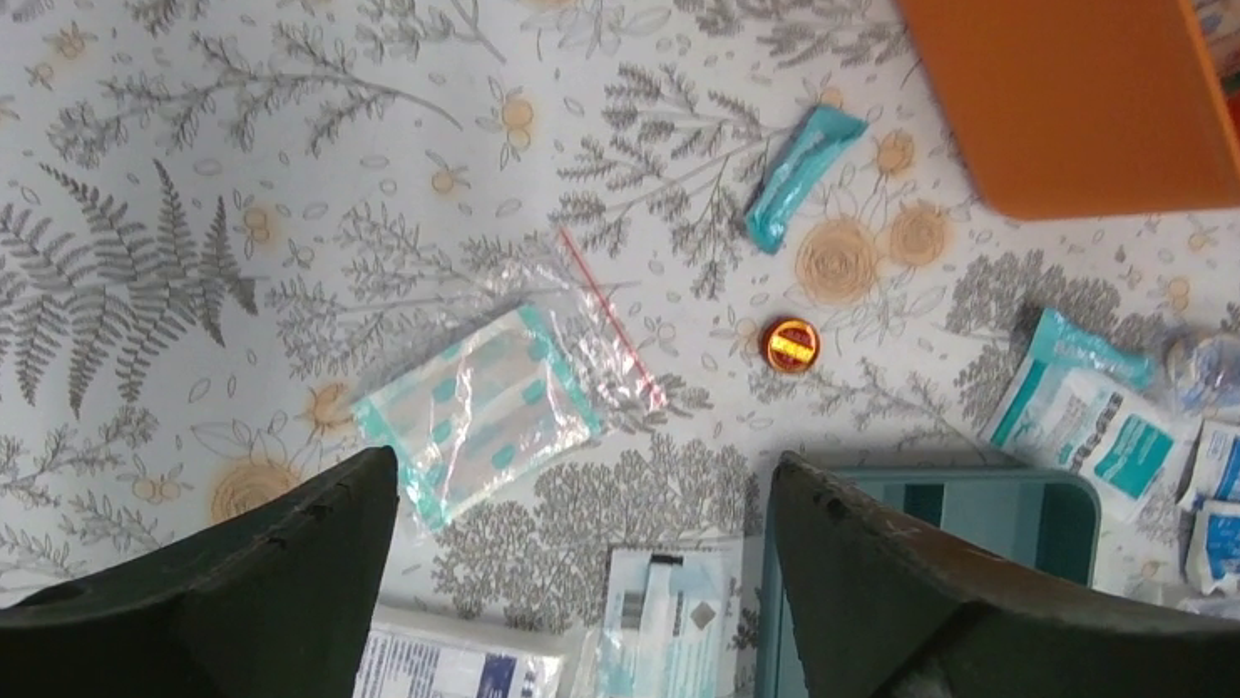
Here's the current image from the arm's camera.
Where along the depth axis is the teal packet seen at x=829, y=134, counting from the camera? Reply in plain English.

The distance from the camera to the teal packet seen at x=829, y=134 comes out to 31.4 centimeters.

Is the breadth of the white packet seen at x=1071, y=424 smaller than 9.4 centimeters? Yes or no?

yes

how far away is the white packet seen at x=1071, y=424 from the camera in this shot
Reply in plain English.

The picture puts the white packet seen at x=1071, y=424 at a depth of 35.1 centimeters.

